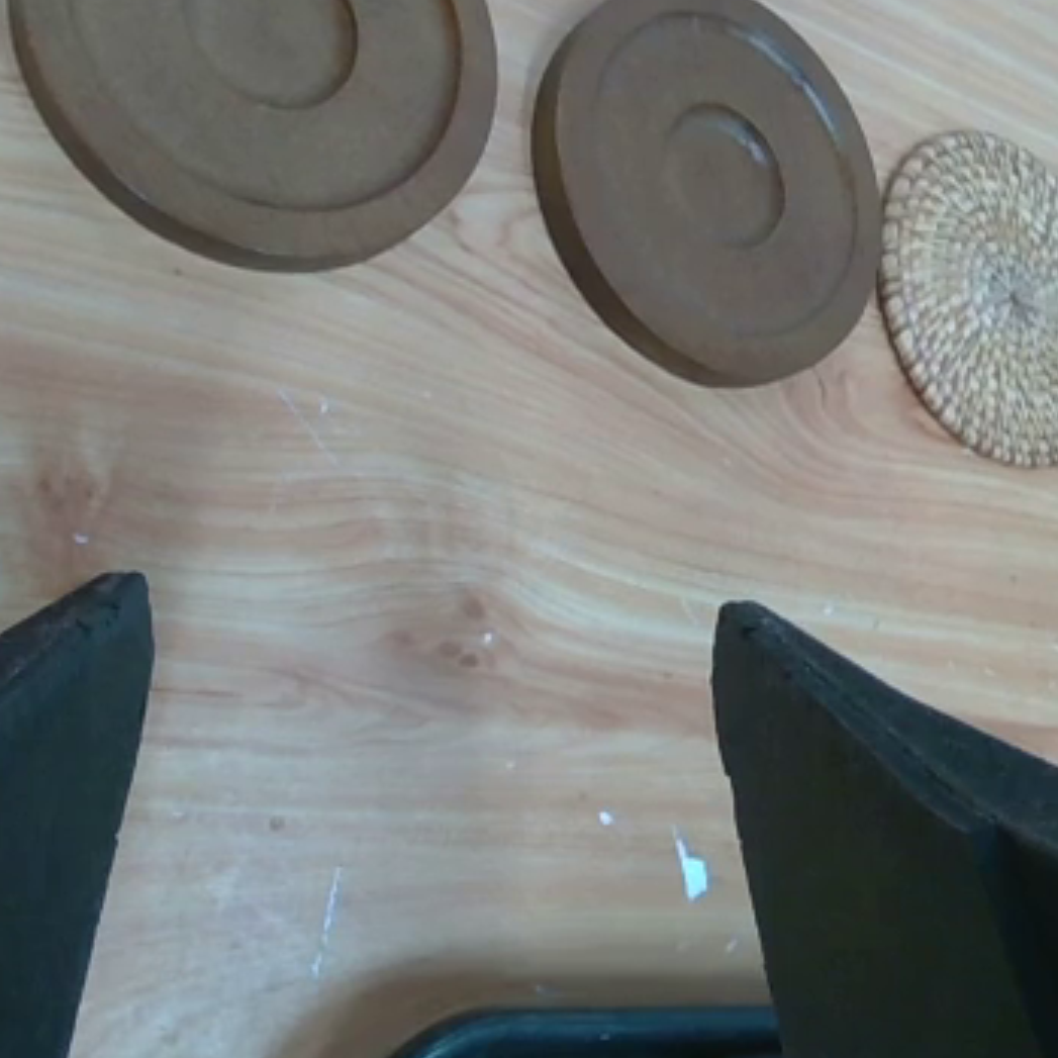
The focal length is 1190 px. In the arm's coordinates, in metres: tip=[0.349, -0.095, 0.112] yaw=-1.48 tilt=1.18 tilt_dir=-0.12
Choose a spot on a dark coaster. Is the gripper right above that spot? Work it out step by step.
Dark coaster: pixel (250, 19)
Going straight down, the gripper lands at: (204, 673)
Error right in the image ≈ -0.005 m (measured parallel to the ground, though from here the point appears right of the landing spot)
Error up in the image ≈ 0.140 m
Image right, in the arm's axes = (cos(yaw), sin(yaw)) = (cos(-1.48), sin(-1.48)) = (0.091, -0.996)
Image up, in the arm's axes = (-sin(yaw), cos(yaw)) = (0.996, 0.091)
Move = error right × image right + error up × image up = -0.005 × (0.091, -0.996) + 0.140 × (0.996, 0.091) = (0.139, 0.018) m
Target = tip + move = (0.349, -0.095) + (0.139, 0.018) = (0.488, -0.077) m
Length of the move = √(0.139² + 0.018²) = 0.140 m
Lined up (within 0.02 m)? 0.140 ≥ 0.02, so no
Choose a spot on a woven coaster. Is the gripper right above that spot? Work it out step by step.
Woven coaster: pixel (998, 301)
Going straight down, the gripper lands at: (204, 673)
Error right in the image ≈ 0.235 m
Error up in the image ≈ 0.126 m
Image right, in the arm's axes = (cos(yaw), sin(yaw)) = (cos(-1.48), sin(-1.48)) = (0.091, -0.996)
Image up, in the arm's axes = (-sin(yaw), cos(yaw)) = (0.996, 0.091)
Move = error right × image right + error up × image up = 0.235 × (0.091, -0.996) + 0.126 × (0.996, 0.091) = (0.147, -0.223) m
Target = tip + move = (0.349, -0.095) + (0.147, -0.223) = (0.496, -0.318) m
Length of the move = √(0.147² + (-0.223)²) = 0.267 m
Lined up (within 0.02 m)? 0.267 ≥ 0.02, so no
